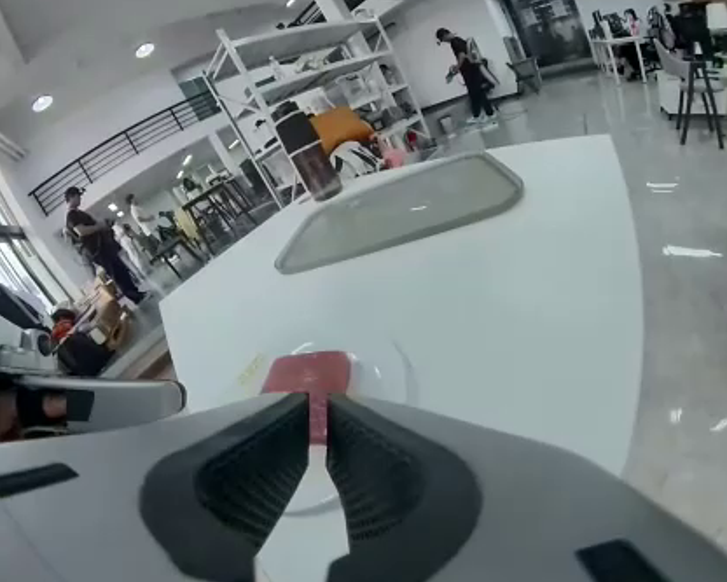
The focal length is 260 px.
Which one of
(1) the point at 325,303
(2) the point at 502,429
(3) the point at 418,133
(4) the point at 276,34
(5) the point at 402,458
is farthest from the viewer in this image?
(3) the point at 418,133

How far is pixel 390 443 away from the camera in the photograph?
0.244 ft

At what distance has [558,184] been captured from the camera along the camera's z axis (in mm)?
273

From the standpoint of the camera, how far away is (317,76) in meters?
1.915

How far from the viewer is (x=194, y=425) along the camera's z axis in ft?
0.224

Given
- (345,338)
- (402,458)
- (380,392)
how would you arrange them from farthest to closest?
(345,338)
(380,392)
(402,458)

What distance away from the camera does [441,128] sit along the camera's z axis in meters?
4.017

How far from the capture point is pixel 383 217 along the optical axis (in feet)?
1.257

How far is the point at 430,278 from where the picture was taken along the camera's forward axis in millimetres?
247

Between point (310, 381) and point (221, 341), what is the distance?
19.5 cm

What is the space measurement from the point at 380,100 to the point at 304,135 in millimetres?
2776

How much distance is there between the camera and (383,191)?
1.590 feet

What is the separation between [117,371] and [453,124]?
5.555 metres

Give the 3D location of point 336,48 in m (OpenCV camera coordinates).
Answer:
(-0.225, -3.069, 2.563)

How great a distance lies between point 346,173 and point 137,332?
2507 mm

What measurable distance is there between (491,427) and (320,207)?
54.0 cm

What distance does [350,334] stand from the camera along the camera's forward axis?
231 mm

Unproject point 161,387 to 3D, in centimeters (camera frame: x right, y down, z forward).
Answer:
(-12.6, 6.5, 13.6)

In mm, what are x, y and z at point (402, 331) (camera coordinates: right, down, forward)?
(31, 32, 211)

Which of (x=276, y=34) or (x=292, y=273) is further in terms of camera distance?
(x=276, y=34)

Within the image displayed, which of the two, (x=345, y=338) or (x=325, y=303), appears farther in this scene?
(x=325, y=303)

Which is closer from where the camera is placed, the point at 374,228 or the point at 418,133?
the point at 374,228

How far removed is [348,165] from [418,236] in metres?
1.590
